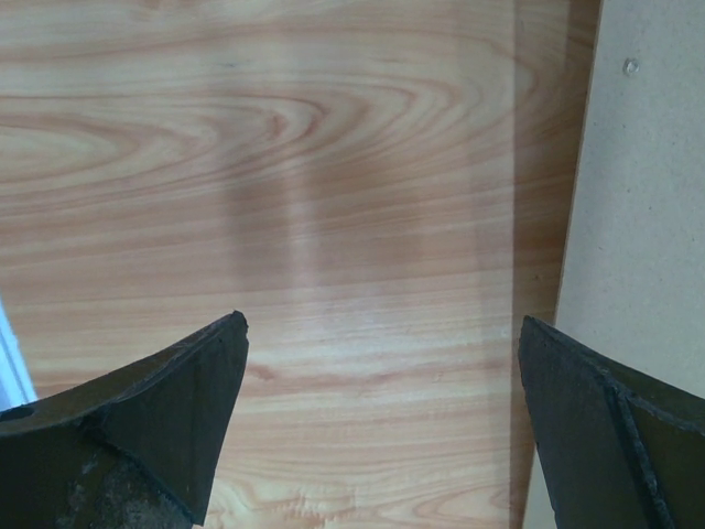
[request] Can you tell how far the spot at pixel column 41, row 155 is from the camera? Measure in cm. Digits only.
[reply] 20.7
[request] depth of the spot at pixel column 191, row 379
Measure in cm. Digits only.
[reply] 10.8
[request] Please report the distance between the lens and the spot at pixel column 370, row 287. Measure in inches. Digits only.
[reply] 8.5
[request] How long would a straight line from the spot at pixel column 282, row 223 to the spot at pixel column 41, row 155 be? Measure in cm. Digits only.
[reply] 10.3
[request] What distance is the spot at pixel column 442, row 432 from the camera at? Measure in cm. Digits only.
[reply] 23.7
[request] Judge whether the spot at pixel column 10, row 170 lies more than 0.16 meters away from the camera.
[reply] Yes.
